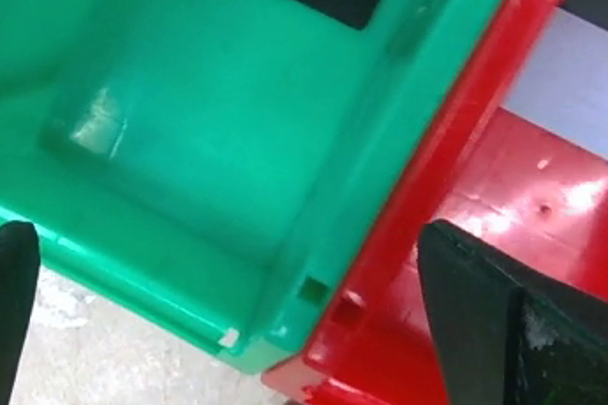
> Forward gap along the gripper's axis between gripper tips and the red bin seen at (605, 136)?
Approximately 2.6 inches.
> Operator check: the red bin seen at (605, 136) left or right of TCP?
Right.
